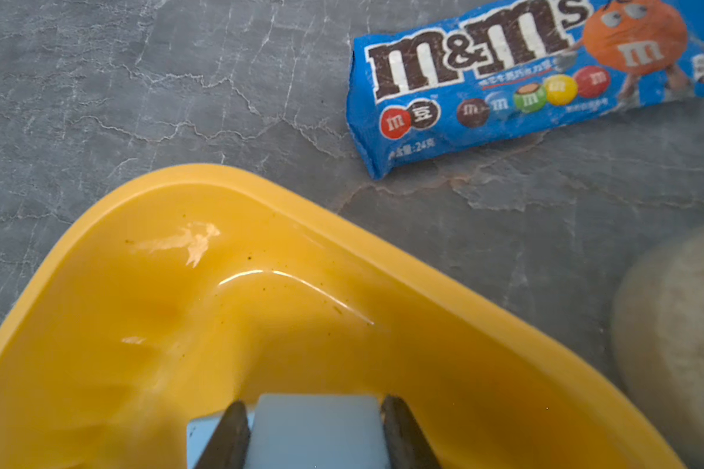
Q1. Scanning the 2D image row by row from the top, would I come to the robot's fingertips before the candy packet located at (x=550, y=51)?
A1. No.

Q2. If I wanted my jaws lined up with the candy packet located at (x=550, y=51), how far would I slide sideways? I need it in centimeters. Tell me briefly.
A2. It comes to 8.6cm to the right.

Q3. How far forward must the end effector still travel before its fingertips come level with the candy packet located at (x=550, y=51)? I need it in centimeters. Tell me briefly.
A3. About 9.0cm.

